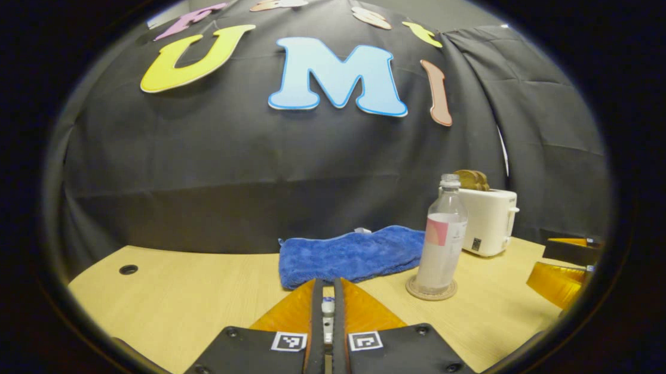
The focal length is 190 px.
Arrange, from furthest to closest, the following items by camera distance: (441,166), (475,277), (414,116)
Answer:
1. (441,166)
2. (414,116)
3. (475,277)

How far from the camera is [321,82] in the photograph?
42.7 centimetres

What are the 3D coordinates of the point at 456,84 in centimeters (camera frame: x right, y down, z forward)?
(53.1, -51.3, 58.1)

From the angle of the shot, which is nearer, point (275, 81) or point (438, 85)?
point (275, 81)

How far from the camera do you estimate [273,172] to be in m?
0.407

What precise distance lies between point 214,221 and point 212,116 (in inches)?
10.93

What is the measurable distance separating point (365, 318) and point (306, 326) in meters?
0.032

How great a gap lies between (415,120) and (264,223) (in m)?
0.535

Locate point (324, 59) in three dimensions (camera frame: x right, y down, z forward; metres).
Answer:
(-0.019, -0.414, 0.428)

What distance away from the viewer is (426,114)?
0.532 metres

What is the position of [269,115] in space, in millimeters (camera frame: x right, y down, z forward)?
(-145, -191, 397)

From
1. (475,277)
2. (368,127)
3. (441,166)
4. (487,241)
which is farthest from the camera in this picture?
(441,166)

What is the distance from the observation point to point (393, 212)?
51.4 centimetres

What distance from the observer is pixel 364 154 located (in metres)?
0.473

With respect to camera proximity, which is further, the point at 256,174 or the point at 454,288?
the point at 256,174

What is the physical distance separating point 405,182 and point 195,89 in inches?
25.23

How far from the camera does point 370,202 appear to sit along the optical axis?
48.8cm

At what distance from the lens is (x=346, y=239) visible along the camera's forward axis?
1.456 feet

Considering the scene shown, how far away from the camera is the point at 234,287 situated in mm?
262

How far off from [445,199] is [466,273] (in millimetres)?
216

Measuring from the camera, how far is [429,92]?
531 mm

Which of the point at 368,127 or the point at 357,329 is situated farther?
the point at 368,127

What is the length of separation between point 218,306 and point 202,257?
8.38 inches
